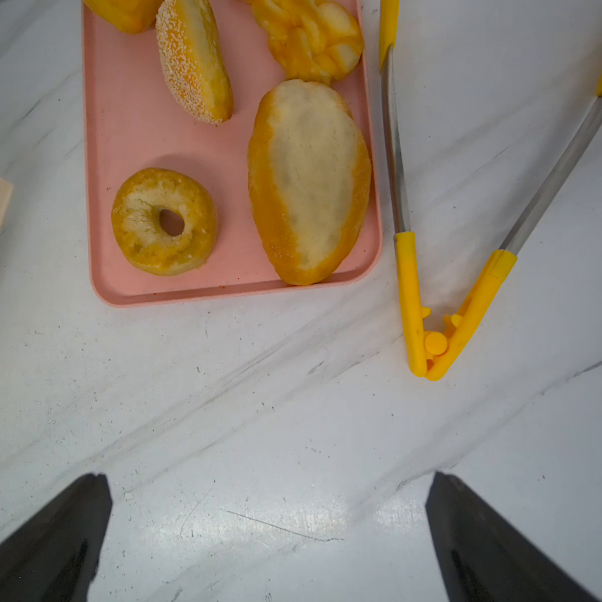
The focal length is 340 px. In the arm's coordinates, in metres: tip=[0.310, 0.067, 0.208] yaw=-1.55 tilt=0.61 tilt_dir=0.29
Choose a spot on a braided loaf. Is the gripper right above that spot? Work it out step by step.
Braided loaf: pixel (307, 39)
Spot straight below the gripper: (312, 394)
Offset right in the image ≈ 0.002 m
Offset up in the image ≈ 0.274 m
Image right, in the arm's axes = (cos(yaw), sin(yaw)) = (cos(-1.55), sin(-1.55)) = (0.021, -1.000)
Image up, in the arm's axes = (-sin(yaw), cos(yaw)) = (1.000, 0.021)
Move = offset right × image right + offset up × image up = 0.002 × (0.021, -1.000) + 0.274 × (1.000, 0.021) = (0.274, 0.004) m
Target = tip + move = (0.310, 0.067) + (0.274, 0.004) = (0.584, 0.071) m
Distance to move = √(0.274² + 0.004²) = 0.274 m
Lined up (within 0.02 m)? 0.274 ≥ 0.02, so no
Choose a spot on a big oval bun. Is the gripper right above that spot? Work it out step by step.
Big oval bun: pixel (307, 182)
Spot straight below the gripper: (312, 394)
Offset right in the image ≈ 0.003 m
Offset up in the image ≈ 0.143 m
Image right, in the arm's axes = (cos(yaw), sin(yaw)) = (cos(-1.55), sin(-1.55)) = (0.021, -1.000)
Image up, in the arm's axes = (-sin(yaw), cos(yaw)) = (1.000, 0.021)
Move = offset right × image right + offset up × image up = 0.003 × (0.021, -1.000) + 0.143 × (1.000, 0.021) = (0.143, 0.000) m
Target = tip + move = (0.310, 0.067) + (0.143, 0.000) = (0.453, 0.067) m
Distance to move = √(0.143² + 0.000²) = 0.143 m
Lined up (within 0.02 m)? 0.143 ≥ 0.02, so no
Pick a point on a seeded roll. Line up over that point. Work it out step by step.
Seeded roll: pixel (192, 62)
Spot straight below the gripper: (312, 394)
Offset right in the image ≈ -0.086 m
Offset up in the image ≈ 0.243 m
Image right, in the arm's axes = (cos(yaw), sin(yaw)) = (cos(-1.55), sin(-1.55)) = (0.021, -1.000)
Image up, in the arm's axes = (-sin(yaw), cos(yaw)) = (1.000, 0.021)
Move = offset right × image right + offset up × image up = -0.086 × (0.021, -1.000) + 0.243 × (1.000, 0.021) = (0.241, 0.091) m
Target = tip + move = (0.310, 0.067) + (0.241, 0.091) = (0.551, 0.158) m
Distance to move = √(0.241² + 0.091²) = 0.258 m
Already lined up (within 0.02 m)? 0.258 ≥ 0.02, so no
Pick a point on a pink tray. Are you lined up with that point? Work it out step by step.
Pink tray: pixel (133, 156)
Spot straight below the gripper: (312, 394)
Offset right in the image ≈ -0.172 m
Offset up in the image ≈ 0.209 m
Image right, in the arm's axes = (cos(yaw), sin(yaw)) = (cos(-1.55), sin(-1.55)) = (0.021, -1.000)
Image up, in the arm's axes = (-sin(yaw), cos(yaw)) = (1.000, 0.021)
Move = offset right × image right + offset up × image up = -0.172 × (0.021, -1.000) + 0.209 × (1.000, 0.021) = (0.205, 0.176) m
Target = tip + move = (0.310, 0.067) + (0.205, 0.176) = (0.515, 0.243) m
Distance to move = √(0.205² + 0.176²) = 0.270 m
Lined up (within 0.02 m)? 0.270 ≥ 0.02, so no
